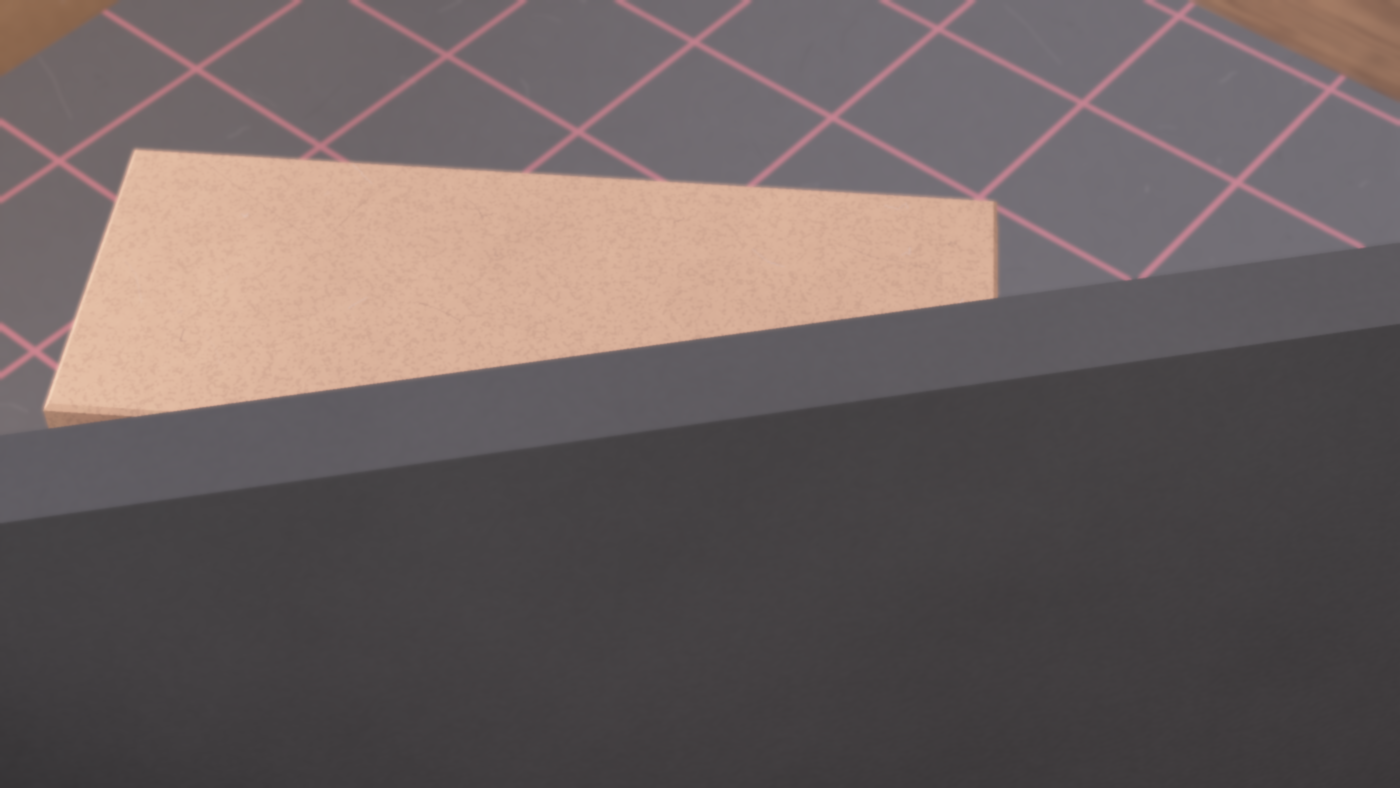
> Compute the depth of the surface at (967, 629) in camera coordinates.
218 mm
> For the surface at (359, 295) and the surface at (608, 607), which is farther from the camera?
the surface at (359, 295)
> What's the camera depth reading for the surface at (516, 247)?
386 mm
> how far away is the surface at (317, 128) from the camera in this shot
539 mm
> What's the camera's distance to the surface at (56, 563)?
187 mm
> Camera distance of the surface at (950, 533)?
206 mm
